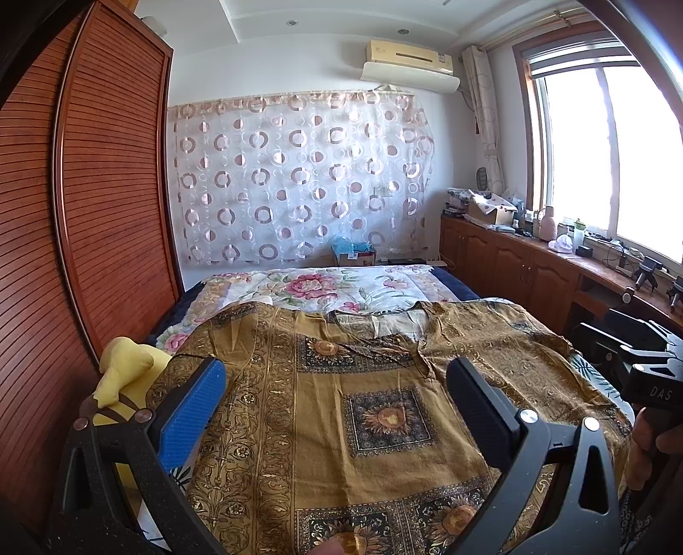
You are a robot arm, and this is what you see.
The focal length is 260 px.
(1) What's the depth to the yellow plush toy at pixel (124,376) (inches)? Round it.
Solution: about 15 inches
(2) Looking at this photo, is the bed at pixel (325,286) farther from the camera than the gold patterned tunic at pixel (342,410)? (Y/N)
Solution: Y
(3) What's the distance from my viewpoint to the surface at (243,465) (inches)? Round it.
Solution: about 8 inches
(4) From the viewpoint of this shot, is the surface at (385,192) under 100 inches away? (Y/N)
Solution: Y
(5) So how far away from us is the surface at (197,382) in this picture (inches)? Round it.
Solution: about 3 inches
(6) How far away does the surface at (487,407) sit from the point where this was shot (inches)? Round it.
Solution: about 3 inches
